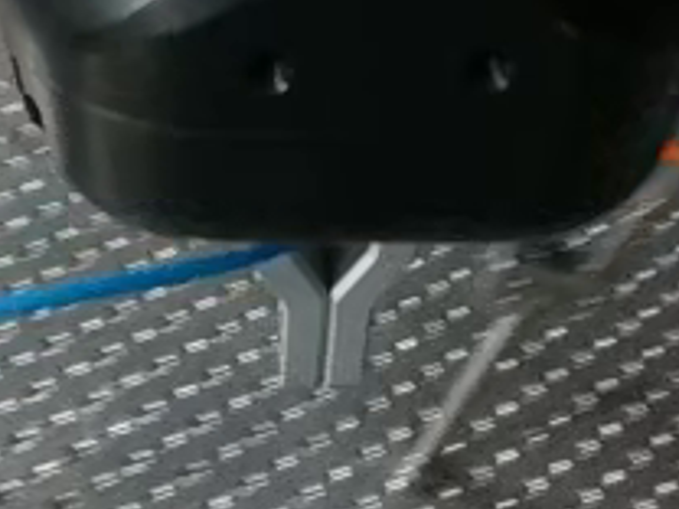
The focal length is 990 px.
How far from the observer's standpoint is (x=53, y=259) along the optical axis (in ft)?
1.23

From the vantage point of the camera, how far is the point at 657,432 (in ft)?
1.27

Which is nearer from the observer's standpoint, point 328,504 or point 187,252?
point 328,504

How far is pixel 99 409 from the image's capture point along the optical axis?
0.34m

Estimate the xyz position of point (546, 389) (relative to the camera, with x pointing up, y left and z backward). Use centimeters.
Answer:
(-5.2, -7.9, -38.7)

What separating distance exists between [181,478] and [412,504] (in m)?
0.08

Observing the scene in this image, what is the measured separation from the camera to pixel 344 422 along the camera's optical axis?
0.36m

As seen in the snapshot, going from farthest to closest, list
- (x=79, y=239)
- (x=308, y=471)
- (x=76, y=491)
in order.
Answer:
1. (x=79, y=239)
2. (x=308, y=471)
3. (x=76, y=491)

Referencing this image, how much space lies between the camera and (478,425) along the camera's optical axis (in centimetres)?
37.1

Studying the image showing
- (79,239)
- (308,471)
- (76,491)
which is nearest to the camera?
(76,491)

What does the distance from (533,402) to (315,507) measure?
0.322ft

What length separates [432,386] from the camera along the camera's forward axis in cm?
37.6

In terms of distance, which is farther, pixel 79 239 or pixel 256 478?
pixel 79 239

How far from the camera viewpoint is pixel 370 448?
35.3 cm

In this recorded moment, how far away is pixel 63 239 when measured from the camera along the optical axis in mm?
381

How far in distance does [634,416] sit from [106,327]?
203 millimetres

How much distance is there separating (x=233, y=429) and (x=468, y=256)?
0.13m

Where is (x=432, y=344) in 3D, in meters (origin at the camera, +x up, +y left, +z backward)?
(-0.035, -0.036, -0.389)

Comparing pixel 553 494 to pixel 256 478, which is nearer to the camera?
pixel 256 478

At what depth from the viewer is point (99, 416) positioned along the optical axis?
0.34m

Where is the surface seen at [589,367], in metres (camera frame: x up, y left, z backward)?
(-0.044, -0.097, -0.399)

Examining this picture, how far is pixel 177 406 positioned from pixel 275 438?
37 mm
